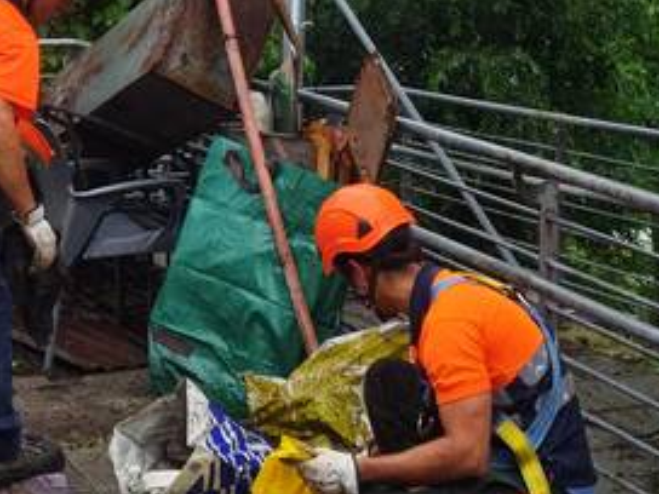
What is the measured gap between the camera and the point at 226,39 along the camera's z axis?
19.9 ft

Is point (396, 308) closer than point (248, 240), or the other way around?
point (396, 308)

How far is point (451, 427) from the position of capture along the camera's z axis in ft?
12.8

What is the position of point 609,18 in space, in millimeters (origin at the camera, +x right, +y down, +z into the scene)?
(2044, -1672, 10913)

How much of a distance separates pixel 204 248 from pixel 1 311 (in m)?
1.14

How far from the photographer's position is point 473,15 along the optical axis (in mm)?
10888

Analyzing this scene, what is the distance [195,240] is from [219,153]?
366mm

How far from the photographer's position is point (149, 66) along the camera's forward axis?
6093mm

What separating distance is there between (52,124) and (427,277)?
2.97 metres

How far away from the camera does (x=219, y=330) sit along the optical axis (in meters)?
5.73

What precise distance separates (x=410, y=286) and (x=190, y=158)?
3137mm

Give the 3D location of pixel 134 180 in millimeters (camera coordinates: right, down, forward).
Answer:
(-841, -289, 6574)

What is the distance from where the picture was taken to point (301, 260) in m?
5.71

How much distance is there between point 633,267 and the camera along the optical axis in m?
10.8

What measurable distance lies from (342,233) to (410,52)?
7186 mm

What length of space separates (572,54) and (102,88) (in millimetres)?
5522

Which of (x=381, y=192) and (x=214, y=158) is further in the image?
(x=214, y=158)

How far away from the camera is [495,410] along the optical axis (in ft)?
13.6

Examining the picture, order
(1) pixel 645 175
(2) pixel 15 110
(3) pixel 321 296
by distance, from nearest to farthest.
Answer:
(2) pixel 15 110 → (3) pixel 321 296 → (1) pixel 645 175

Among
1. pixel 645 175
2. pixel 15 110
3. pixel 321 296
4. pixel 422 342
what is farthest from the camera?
pixel 645 175

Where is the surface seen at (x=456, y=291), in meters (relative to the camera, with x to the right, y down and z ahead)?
(0.34, 0.12, 4.02)

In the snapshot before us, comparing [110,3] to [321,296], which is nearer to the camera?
[321,296]

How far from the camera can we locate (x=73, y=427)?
5.86m
